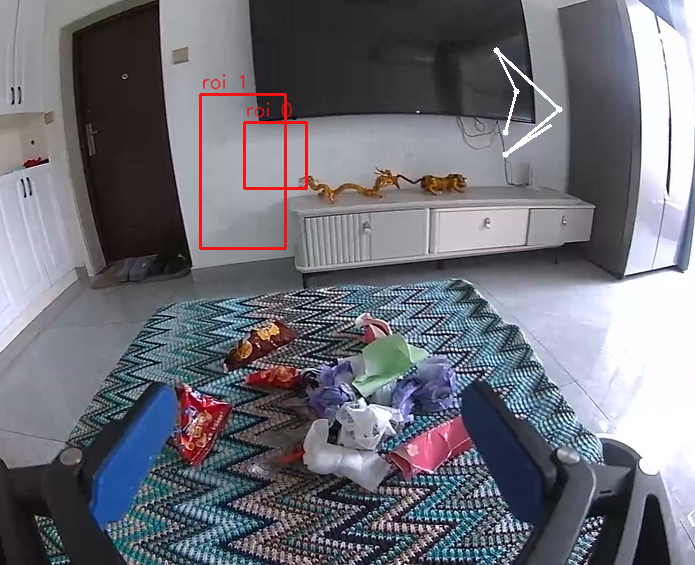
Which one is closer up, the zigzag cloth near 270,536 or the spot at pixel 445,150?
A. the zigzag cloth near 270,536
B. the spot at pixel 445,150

A

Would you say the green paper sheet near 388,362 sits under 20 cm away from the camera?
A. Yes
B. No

B

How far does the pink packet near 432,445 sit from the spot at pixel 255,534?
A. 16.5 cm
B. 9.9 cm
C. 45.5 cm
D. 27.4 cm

A

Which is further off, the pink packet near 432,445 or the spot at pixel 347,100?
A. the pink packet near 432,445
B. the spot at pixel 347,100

B

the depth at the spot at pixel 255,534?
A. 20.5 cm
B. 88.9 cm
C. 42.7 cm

A

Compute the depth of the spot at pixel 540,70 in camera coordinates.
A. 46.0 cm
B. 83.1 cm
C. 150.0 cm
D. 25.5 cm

C

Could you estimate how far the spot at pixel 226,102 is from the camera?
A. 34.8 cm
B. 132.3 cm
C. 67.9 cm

B

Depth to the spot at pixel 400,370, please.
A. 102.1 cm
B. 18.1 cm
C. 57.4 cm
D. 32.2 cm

D

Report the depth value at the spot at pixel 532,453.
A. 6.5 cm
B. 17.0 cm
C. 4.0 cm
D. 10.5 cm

A

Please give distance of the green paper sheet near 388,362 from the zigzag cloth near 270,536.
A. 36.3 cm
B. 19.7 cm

B

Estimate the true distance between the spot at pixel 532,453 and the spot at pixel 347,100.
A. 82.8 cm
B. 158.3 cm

B

